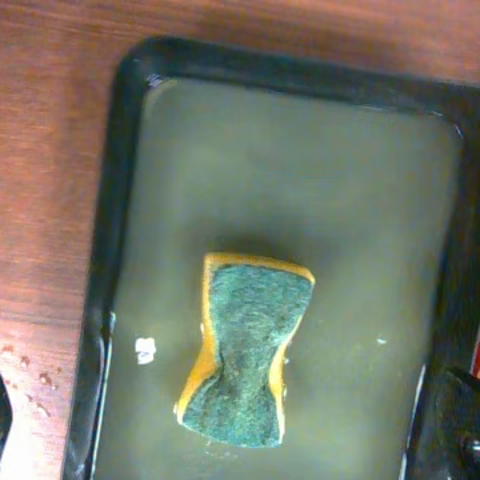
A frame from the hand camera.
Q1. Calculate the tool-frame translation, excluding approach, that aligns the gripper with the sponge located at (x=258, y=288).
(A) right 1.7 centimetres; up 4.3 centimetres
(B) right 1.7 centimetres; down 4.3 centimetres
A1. B

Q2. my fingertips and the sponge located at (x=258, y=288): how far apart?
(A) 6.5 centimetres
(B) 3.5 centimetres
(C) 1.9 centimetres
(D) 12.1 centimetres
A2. D

